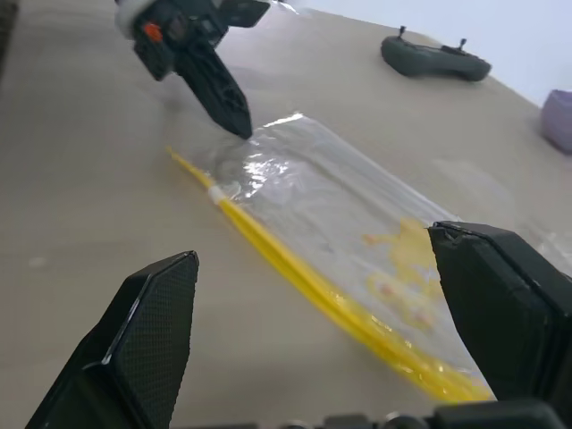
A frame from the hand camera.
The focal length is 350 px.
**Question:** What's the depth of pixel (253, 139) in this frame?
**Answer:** 27.7 cm.

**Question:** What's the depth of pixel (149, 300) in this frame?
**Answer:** 7.2 cm.

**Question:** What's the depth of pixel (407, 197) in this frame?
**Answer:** 27.8 cm.

